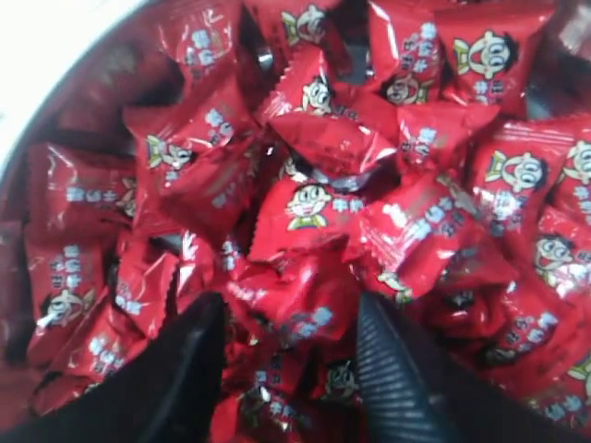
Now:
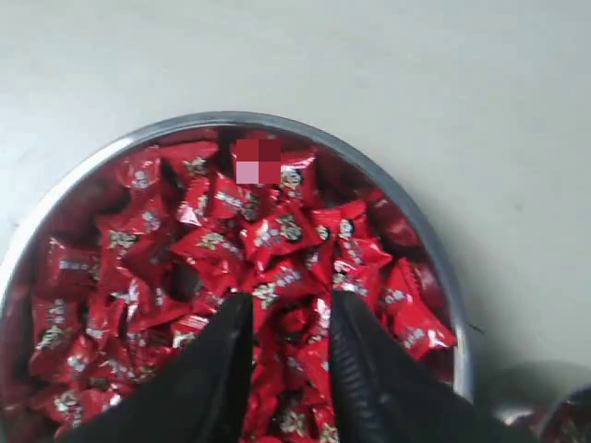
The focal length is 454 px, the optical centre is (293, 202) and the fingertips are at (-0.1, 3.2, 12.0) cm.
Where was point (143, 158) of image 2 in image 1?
[207, 6]
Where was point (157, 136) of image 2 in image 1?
out of view
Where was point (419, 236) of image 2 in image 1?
out of view
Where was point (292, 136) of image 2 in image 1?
out of view
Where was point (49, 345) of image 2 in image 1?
[59, 321]
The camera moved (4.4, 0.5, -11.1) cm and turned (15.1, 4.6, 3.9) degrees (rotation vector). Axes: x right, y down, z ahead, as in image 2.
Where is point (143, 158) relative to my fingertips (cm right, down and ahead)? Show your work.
In image 1: (207, 6)
Lens distortion: small
With the camera's turn undone = (207, 6) rotated by (-15.1, -4.6, -3.9) degrees = (167, 141)
Shift in x = 167 − 143 = 24 px
Pixels from centre = 167 − 293 = -126 px
Depth = (focal length × move right − pixels from centre × move ahead) / shift = (454 × 4.4 − (-126) × (-11.1)) / 24 = (1997.6 − 1398.6) / 24 = 599 / 24 = 25.0 cm
Right of the camera = (x − centre x) × depth / focal length = (143 − 293) × 25.0 / 454 = -8.3 cm
Down from the camera = (y − centre y) × depth / focal length = (158 − 202) × 25.0 / 454 = -2.4 cm
Offset = (right, down, depth) − fingertips = (-8.3, -2.4, 25.0) − (-0.1, 3.2, 12.0) = (-8.2, -5.6, 13.0) cm
Would closing now pinch that exact spot? no
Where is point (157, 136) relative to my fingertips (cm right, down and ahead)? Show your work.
In image 1: out of view, so can't triangulate
Depth by eye ≈ 24.7 cm
Right of the camera = (x − centre x) × depth / focal length = (157 − 293) × 24.7 / 454 = -7.4 cm
Down from the camera = (y − centre y) × depth / focal length = (136 − 202) × 24.7 / 454 = -3.6 cm
Offset = (right, down, depth) − fingertips = (-7.4, -3.6, 24.7) − (-0.1, 3.2, 12.0) = (-7.3, -6.8, 12.7) cm
Would closing now pinch that exact spot? no
